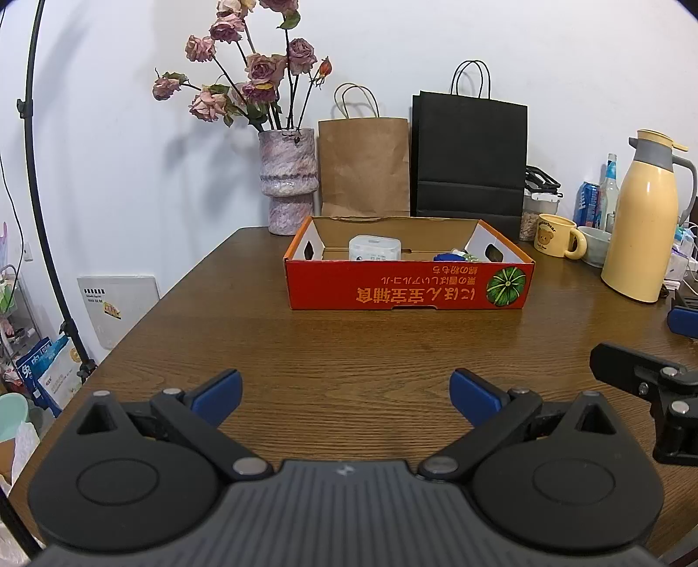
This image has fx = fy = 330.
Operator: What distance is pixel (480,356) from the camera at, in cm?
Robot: Estimated at 33.4 cm.
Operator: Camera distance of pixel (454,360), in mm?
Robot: 330 mm, roughly.
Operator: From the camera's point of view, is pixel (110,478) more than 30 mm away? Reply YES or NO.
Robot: YES
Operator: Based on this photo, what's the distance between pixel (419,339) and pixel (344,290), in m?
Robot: The distance is about 0.113 m.
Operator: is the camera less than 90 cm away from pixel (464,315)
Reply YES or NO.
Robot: YES
